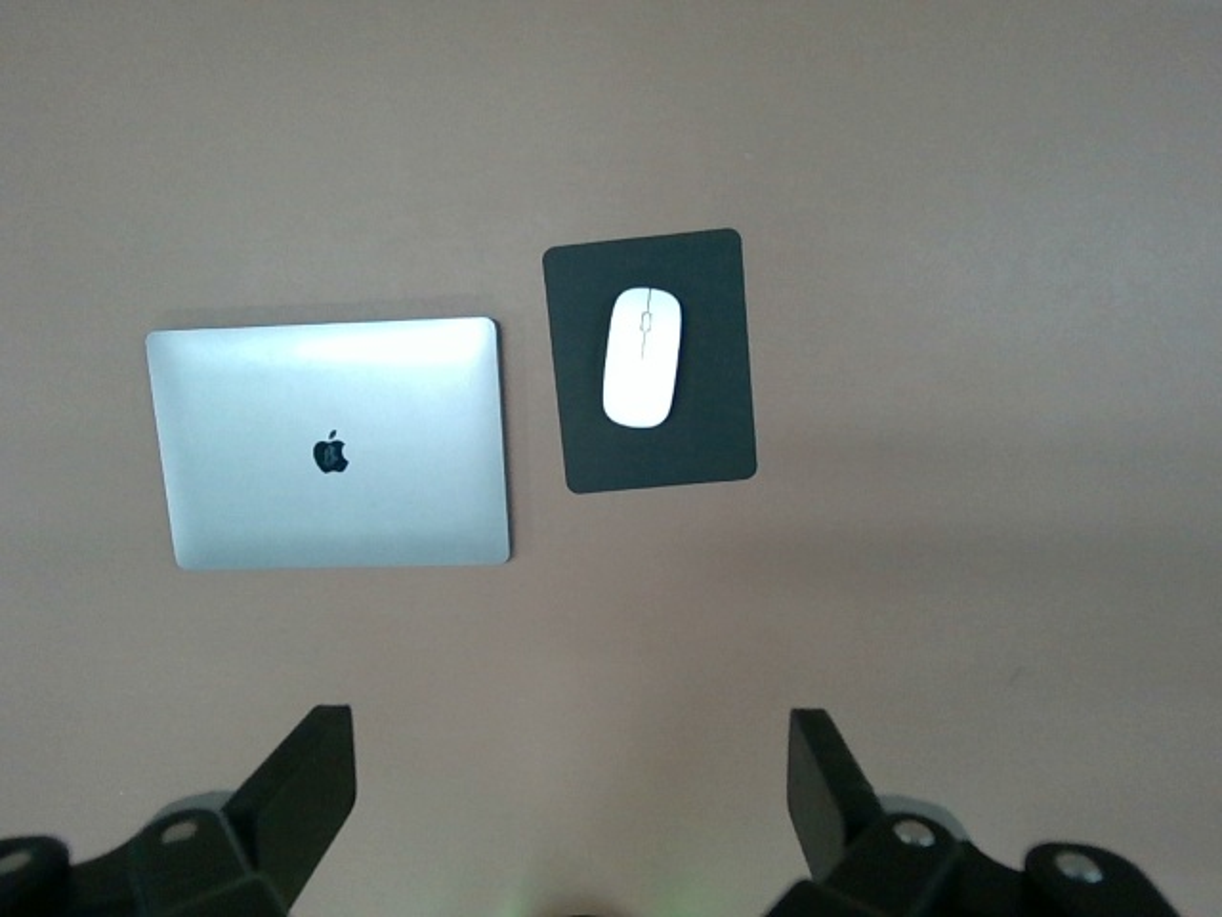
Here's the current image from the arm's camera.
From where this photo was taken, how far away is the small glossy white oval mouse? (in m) Depth: 0.606 meters.
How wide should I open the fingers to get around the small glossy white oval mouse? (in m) Approximately 0.057 meters.
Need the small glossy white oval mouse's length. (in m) Roughly 0.115 meters at its longest.
